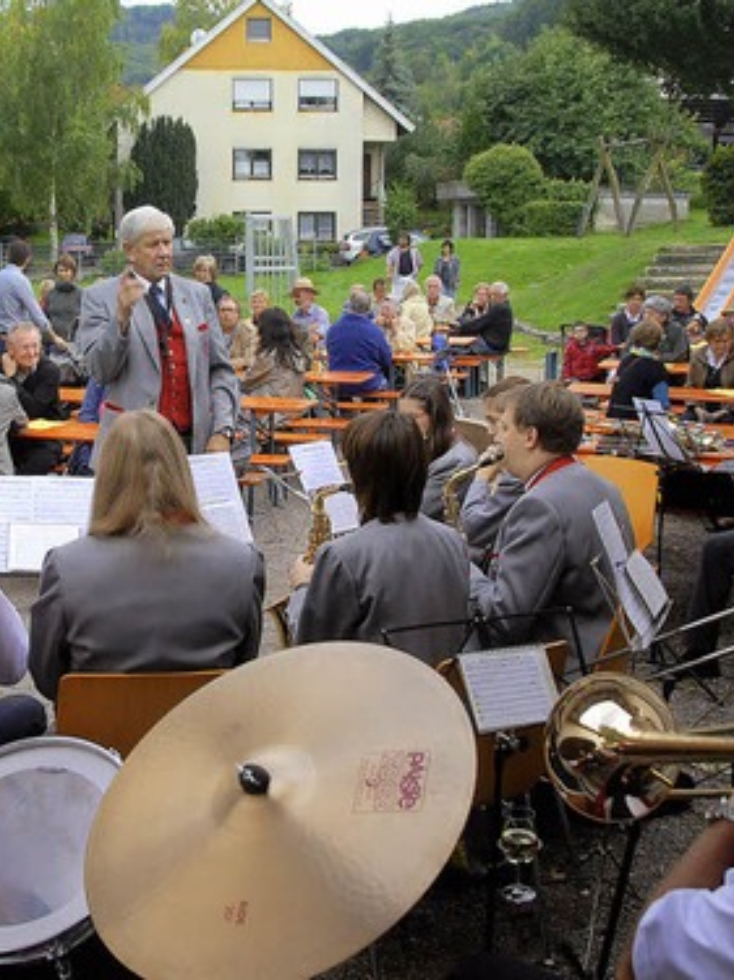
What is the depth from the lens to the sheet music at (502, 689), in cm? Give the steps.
Edges: (465, 696), (555, 677)
Real size parallel to the image plane ~ 22.1 cm
Apparent size = sqrt((555 - 465)**2 + (696 - 677)**2) = 92 px
Focal length ~ 1350 px
Distance from the camera = focal length * real size / apparent size = 1350 * 22.1 / 92 = 324.3 cm
